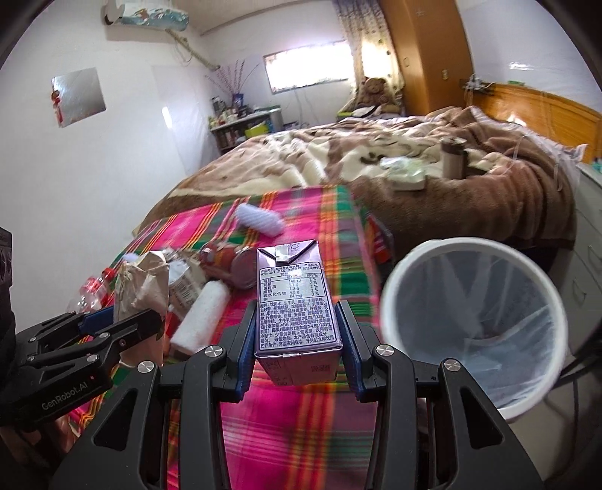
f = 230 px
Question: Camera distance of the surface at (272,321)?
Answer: About 97 mm from the camera.

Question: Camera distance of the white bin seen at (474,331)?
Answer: About 283 mm from the camera.

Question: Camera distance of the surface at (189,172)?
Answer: About 1869 mm from the camera.

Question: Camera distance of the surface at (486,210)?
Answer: About 457 mm from the camera.

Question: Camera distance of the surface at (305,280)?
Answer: About 112 mm from the camera.

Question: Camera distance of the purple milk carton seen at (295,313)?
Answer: About 99 mm from the camera.

